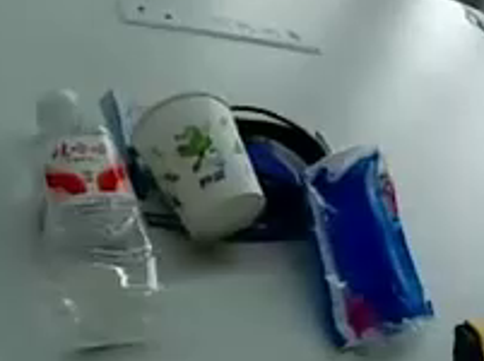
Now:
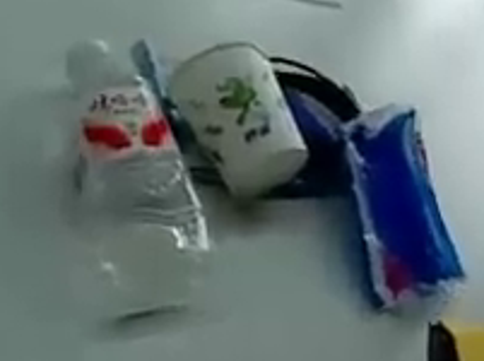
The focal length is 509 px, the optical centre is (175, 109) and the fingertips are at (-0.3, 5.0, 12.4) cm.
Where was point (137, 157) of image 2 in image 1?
[95, 202]
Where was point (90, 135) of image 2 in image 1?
[51, 181]
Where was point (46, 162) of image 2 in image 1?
[16, 203]
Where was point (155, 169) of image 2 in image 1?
[110, 213]
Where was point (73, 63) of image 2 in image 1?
[43, 112]
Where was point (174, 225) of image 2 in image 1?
[124, 265]
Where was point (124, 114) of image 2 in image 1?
[82, 162]
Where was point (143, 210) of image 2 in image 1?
[98, 251]
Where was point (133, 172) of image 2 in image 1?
[90, 215]
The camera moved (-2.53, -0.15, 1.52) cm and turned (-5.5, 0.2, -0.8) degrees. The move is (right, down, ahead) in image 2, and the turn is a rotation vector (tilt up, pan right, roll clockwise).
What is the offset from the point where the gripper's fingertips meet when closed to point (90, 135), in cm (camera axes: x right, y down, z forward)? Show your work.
Match in image 1: (51, 181)
Lens distortion: too large to triangulate
Estimated depth: about 26.0 cm
Right of the camera = (x - centre x) * depth / focal length = (90 - 175) * 26.0 / 509 = -4.3 cm
Down from the camera = (y - centre y) * depth / focal length = (135 - 109) * 26.0 / 509 = 1.3 cm
Offset = (right, down, depth) - fingertips = (-4.3, 1.3, 26.0) - (-0.3, 5.0, 12.4) = (-4.0, -3.7, 13.6) cm
Is that point where the fingertips would close? no
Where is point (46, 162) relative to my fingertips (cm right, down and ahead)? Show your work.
Match in image 1: (16, 203)
Lens distortion: too large to triangulate
Estimated depth: about 29.7 cm
Right of the camera: about -7.7 cm
Down from the camera: about 3.2 cm
Offset = (right, down, depth) - fingertips = (-7.7, 3.2, 29.7) - (-0.3, 5.0, 12.4) = (-7.4, -1.8, 17.3) cm
Is that point where the fingertips would close? no
